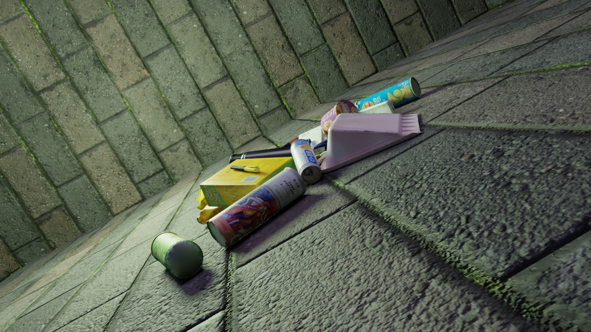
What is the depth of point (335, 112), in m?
1.33
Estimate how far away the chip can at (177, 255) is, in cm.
87.1
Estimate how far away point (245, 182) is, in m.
1.06
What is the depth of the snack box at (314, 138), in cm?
136.7
